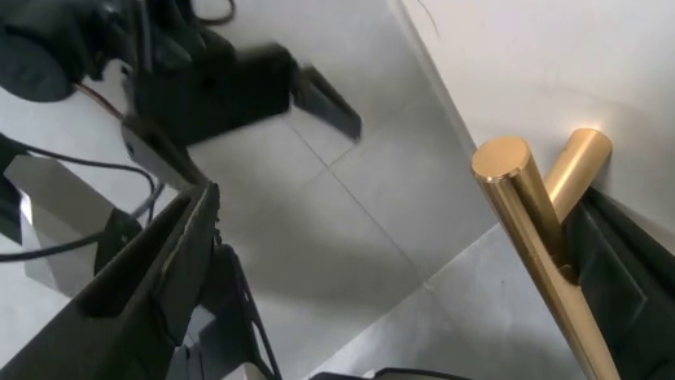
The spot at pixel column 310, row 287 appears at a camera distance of 77 cm.
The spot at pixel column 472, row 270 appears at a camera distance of 84 cm.
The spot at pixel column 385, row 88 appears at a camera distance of 58 cm.
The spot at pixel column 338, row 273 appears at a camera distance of 76 cm.
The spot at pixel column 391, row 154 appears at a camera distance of 64 cm.
